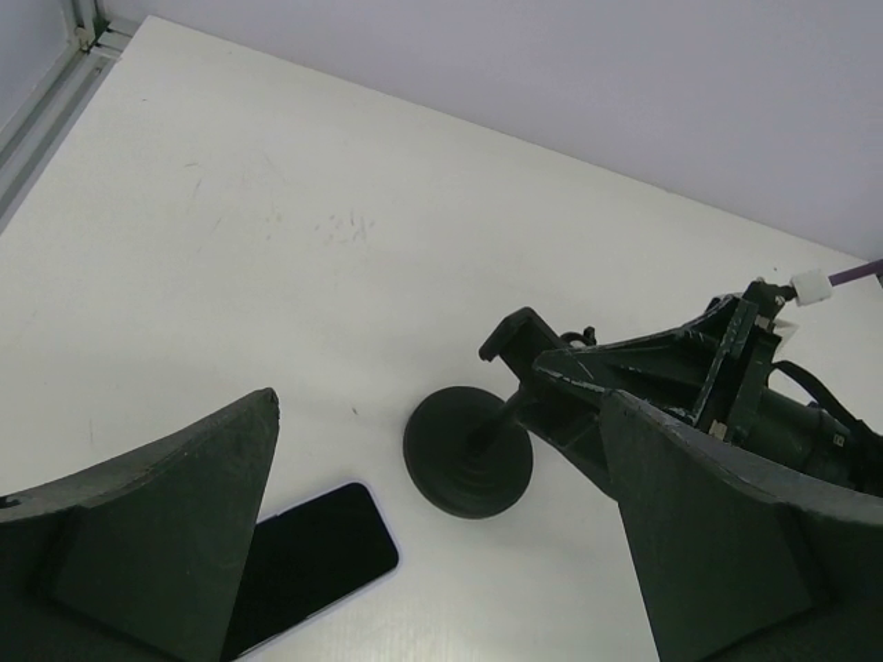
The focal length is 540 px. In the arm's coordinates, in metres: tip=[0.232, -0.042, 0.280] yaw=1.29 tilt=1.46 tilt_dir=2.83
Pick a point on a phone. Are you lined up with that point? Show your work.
Phone: at (315, 563)
Where the gripper would land if lowered straight down: (317, 568)
Gap right in the picture ≈ -0.001 m
Gap up in the picture ≈ 0.004 m
Picture right, in the arm's axes = (cos(yaw), sin(yaw)) = (cos(1.29), sin(1.29)) = (0.277, 0.961)
Picture up, in the arm's axes = (-sin(yaw), cos(yaw)) = (-0.961, 0.277)
Move = gap right × picture right + gap up × picture up = -0.001 × (0.277, 0.961) + 0.004 × (-0.961, 0.277) = (-0.004, 0.000) m
Target = tip + move = (0.232, -0.042) + (-0.004, 0.000) = (0.228, -0.042) m
Distance to move = √((-0.004)² + 0.000²) = 0.004 m
Lined up (within 0.02 m)? 0.004 < 0.02, so yes
